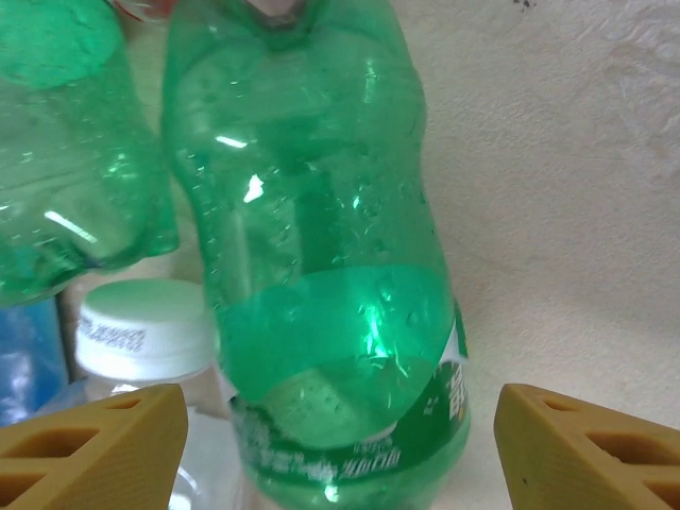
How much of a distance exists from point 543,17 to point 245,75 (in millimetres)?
87

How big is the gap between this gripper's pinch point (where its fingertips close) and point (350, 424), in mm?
11

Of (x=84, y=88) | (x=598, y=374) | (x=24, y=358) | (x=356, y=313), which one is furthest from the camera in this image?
(x=24, y=358)

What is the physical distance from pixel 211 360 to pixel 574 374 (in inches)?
4.43

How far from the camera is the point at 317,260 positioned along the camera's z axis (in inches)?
3.19

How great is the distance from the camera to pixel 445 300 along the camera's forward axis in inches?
3.64

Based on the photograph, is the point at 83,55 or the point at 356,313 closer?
the point at 356,313

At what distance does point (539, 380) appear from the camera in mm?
133

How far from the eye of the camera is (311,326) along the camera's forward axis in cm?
8.1

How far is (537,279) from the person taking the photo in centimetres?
12.7

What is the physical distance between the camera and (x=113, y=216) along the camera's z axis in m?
0.100

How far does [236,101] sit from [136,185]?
0.130 feet

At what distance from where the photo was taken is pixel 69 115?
0.098m

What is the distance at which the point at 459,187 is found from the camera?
0.415ft

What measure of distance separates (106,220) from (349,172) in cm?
6.0

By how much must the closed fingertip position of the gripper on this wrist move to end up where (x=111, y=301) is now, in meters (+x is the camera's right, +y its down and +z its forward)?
(-0.063, -0.020, 0.021)

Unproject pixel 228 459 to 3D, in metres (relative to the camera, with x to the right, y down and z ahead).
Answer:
(-0.036, 0.070, 0.140)

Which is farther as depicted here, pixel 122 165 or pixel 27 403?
pixel 27 403

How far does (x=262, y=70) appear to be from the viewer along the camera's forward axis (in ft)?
0.265

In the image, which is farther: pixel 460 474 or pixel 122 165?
pixel 460 474

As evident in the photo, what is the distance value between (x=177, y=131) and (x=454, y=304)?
0.072 meters

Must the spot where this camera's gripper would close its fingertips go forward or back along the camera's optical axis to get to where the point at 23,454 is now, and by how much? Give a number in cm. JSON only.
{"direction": "back", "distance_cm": 2.7}

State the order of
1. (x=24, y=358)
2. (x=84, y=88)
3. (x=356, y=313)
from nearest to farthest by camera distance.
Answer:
1. (x=356, y=313)
2. (x=84, y=88)
3. (x=24, y=358)

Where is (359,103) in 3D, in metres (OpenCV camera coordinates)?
(0.004, -0.029, 0.081)

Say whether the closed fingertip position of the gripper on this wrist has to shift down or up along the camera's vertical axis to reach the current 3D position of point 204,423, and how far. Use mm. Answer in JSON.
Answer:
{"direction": "down", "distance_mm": 28}

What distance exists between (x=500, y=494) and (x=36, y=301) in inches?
6.08

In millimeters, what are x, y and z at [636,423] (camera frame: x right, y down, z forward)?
(52, 30, 72)
